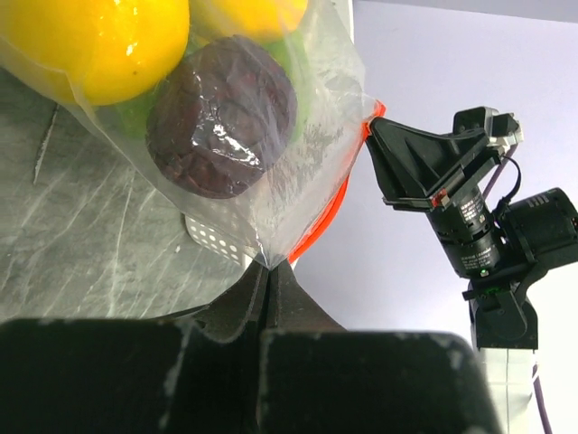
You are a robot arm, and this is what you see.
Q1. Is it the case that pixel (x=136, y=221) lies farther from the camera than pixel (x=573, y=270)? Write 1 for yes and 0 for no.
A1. 0

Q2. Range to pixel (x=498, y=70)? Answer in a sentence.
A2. From where the picture was taken, pixel (x=498, y=70) is about 74.9 cm away.

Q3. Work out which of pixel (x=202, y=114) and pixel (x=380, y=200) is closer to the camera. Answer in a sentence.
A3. Of pixel (x=202, y=114) and pixel (x=380, y=200), the camera is closer to pixel (x=202, y=114).

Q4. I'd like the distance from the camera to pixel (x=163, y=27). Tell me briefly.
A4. From the lens, pixel (x=163, y=27) is about 11.2 cm away.

